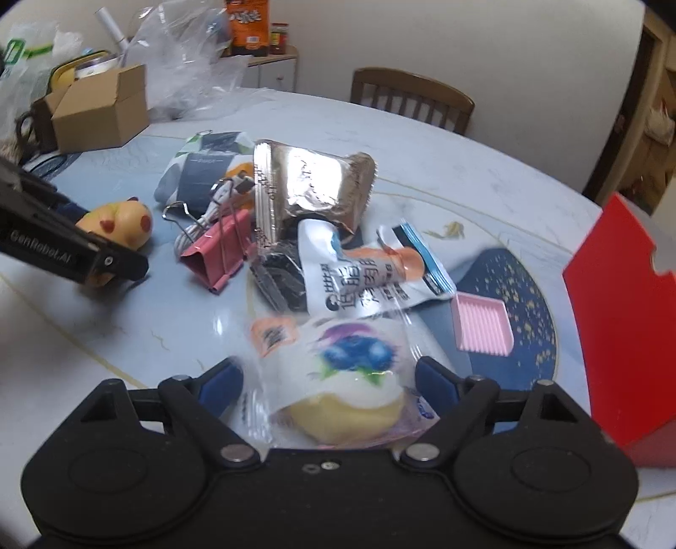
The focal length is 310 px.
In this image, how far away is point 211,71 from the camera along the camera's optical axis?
49.1 centimetres

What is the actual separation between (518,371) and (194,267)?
0.736 feet

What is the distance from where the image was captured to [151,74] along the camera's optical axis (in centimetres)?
34.7

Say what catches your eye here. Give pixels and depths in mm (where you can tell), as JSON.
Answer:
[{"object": "pink ridged tray", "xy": [483, 323], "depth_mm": 204}, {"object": "red file box", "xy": [620, 316]}]

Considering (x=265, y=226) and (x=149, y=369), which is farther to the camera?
(x=265, y=226)

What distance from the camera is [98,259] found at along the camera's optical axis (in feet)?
0.452

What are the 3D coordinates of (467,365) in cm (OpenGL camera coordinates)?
(8.5, -4.8, -18.1)

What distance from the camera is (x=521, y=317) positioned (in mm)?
216

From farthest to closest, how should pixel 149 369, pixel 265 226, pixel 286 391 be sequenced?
pixel 265 226, pixel 149 369, pixel 286 391

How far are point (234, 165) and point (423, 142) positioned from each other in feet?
1.121

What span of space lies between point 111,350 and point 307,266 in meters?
0.130

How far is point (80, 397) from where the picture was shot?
126 mm

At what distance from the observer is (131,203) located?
18.4cm

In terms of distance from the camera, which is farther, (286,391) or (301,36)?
(301,36)

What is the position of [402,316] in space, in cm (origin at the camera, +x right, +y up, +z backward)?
(4.6, -1.7, -20.0)

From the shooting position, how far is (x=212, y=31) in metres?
0.436

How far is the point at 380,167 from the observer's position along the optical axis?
1.148 feet

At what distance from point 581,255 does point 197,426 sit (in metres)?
0.332
